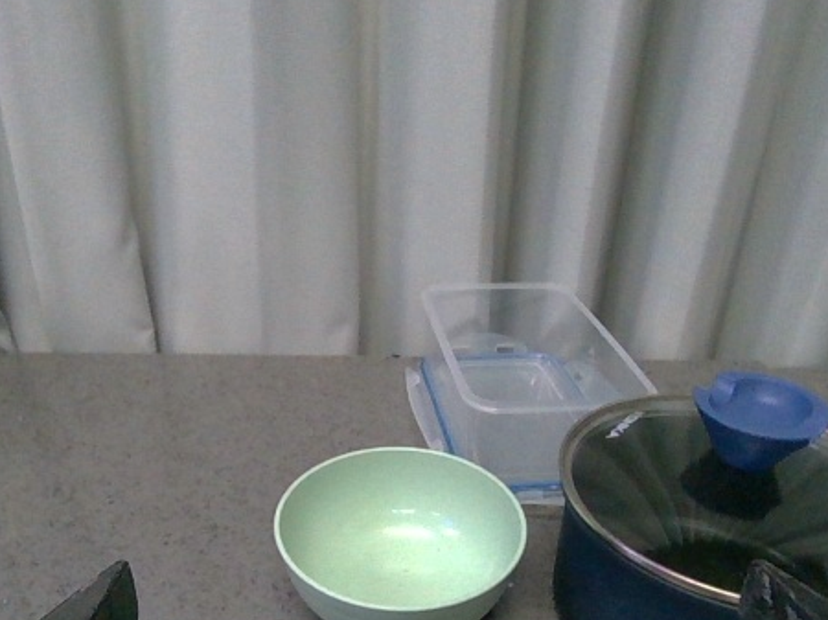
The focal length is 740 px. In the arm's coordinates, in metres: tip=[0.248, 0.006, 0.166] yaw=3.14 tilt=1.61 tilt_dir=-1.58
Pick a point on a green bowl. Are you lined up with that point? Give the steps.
Green bowl: at (398, 539)
Going straight down, the gripper lands: below the image
Gap right in the image: about 0.007 m
Gap up in the image: about 0.288 m
Image right, in the arm's axes = (cos(yaw), sin(yaw)) = (cos(3.14), sin(3.14)) = (-1.000, 0.002)
Image up, in the arm's axes = (-sin(yaw), cos(yaw)) = (-0.002, -1.000)
Move = gap right * image right + gap up * image up = 0.007 * (-1.000, 0.002) + 0.288 * (-0.002, -1.000) = (-0.008, -0.288) m
New position = tip + move = (0.248, 0.006) + (-0.008, -0.288) = (0.240, -0.282) m
Length of the move = sqrt((-0.008)^2 + (-0.288)^2) = 0.288 m
Lined up (within 0.02 m)? 0.288 >= 0.02, so no
